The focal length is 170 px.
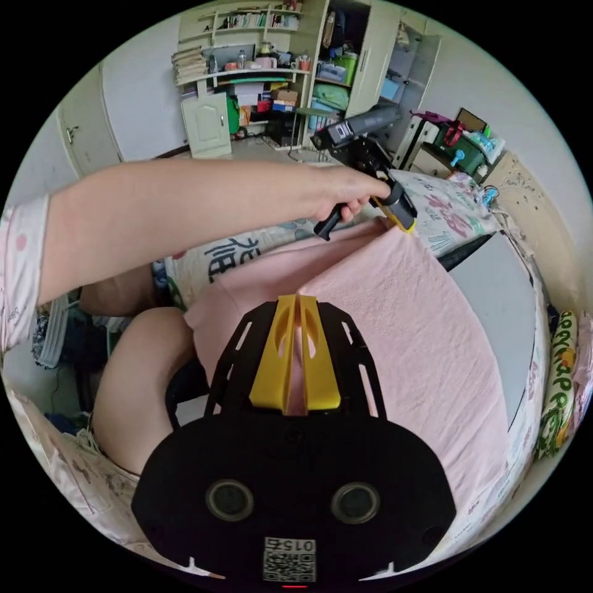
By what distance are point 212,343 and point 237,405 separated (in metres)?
0.144

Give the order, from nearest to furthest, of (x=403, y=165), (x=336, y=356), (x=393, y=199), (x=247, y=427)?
(x=247, y=427)
(x=336, y=356)
(x=393, y=199)
(x=403, y=165)

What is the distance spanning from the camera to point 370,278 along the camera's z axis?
235mm

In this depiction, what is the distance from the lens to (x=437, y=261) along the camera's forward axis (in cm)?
28.5

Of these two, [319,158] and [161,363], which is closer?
[161,363]

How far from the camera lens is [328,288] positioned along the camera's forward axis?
220mm

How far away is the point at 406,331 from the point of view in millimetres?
209

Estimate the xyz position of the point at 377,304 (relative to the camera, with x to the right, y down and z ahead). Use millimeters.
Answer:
(114, 6, 220)

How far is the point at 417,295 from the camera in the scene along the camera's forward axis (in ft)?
0.777

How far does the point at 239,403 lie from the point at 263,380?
1.4cm

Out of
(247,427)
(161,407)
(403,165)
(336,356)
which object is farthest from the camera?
(403,165)

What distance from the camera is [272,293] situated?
213mm

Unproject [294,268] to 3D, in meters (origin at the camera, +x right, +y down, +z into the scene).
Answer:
(0.001, -0.043, 0.234)

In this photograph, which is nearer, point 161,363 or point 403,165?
point 161,363

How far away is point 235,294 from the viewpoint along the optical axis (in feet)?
0.674

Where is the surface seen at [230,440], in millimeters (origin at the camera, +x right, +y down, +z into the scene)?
(-20, 44, 42)

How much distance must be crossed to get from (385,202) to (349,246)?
0.091 meters

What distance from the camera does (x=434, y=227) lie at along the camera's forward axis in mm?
375

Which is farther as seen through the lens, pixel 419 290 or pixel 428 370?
pixel 419 290

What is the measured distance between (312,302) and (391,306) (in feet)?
0.546

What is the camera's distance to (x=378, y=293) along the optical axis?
22.8 centimetres

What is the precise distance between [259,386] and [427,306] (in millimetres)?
284

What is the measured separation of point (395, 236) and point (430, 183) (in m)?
0.740
